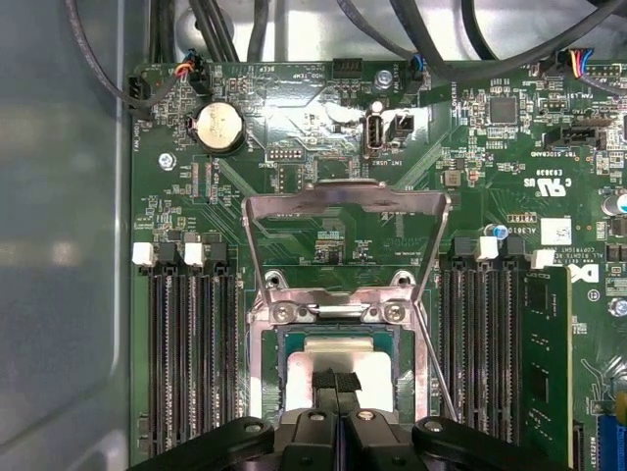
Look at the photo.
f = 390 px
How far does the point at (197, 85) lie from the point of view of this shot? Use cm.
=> 16.5 centimetres
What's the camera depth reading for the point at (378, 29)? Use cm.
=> 18.4 centimetres
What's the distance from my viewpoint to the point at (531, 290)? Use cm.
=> 15.6 centimetres
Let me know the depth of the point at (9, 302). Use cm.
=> 10.8 centimetres
